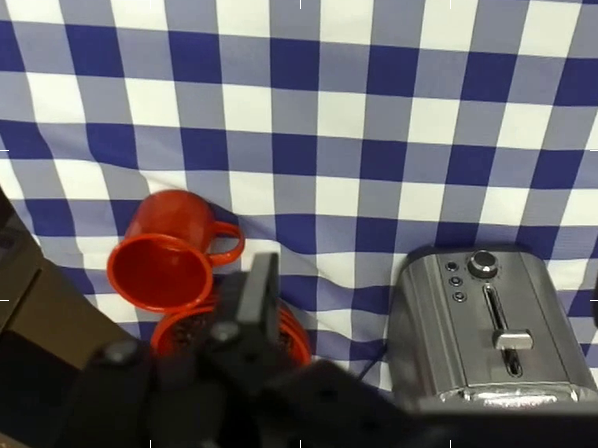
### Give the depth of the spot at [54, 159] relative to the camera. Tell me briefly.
About 537 mm.

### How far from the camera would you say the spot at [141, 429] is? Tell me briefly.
92 mm, roughly.

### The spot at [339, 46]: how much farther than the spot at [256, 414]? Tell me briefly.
361 mm.

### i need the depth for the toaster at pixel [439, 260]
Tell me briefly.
555 mm, roughly.

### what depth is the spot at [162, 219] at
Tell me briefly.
That's 507 mm.

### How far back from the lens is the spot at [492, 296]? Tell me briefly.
Estimated at 519 mm.

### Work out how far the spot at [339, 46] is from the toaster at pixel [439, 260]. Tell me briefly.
Best guess: 228 mm.

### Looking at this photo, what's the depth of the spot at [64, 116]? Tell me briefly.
509 mm from the camera.

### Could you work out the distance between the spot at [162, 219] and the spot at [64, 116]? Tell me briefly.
About 123 mm, straight-line.

